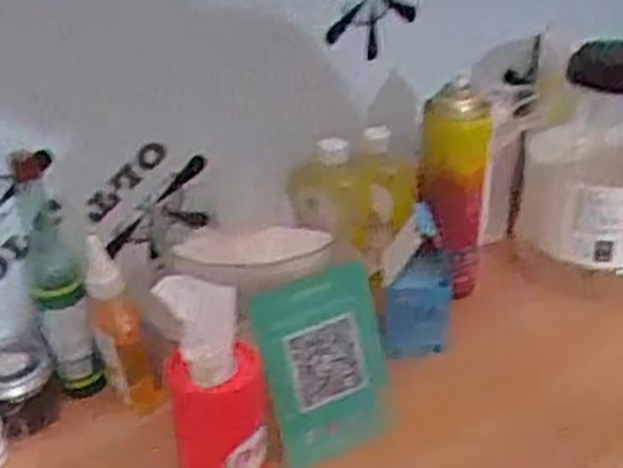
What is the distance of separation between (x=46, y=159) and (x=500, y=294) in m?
0.479

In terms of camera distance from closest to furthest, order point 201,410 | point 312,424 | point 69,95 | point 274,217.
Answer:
point 201,410 → point 312,424 → point 274,217 → point 69,95

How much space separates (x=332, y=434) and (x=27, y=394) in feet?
0.880

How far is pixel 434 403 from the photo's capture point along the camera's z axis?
791 millimetres

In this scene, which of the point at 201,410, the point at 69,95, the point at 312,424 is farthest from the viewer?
the point at 69,95

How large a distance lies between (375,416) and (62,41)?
46.1cm

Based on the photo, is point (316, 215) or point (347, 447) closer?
point (347, 447)

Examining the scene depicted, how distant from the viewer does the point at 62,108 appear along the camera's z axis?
40.00 inches

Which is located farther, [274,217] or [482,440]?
[274,217]

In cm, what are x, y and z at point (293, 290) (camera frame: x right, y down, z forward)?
(-1.5, 4.7, 72.4)

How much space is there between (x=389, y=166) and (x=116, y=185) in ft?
0.910

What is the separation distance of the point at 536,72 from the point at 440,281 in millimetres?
417

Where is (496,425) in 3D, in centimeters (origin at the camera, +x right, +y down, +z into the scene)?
(17.2, 17.8, 80.3)

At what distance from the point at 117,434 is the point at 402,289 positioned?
0.292m

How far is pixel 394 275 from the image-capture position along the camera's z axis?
0.809 metres

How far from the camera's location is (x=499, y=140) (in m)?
0.966

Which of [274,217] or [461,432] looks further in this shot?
[274,217]

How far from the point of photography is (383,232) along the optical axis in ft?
3.094

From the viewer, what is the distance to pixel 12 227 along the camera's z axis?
0.742 m

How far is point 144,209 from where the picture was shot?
2.733ft

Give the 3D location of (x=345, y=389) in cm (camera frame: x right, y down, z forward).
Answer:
(2.9, 13.3, 74.0)

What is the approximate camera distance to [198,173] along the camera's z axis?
845 millimetres

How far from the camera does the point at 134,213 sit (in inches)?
32.64
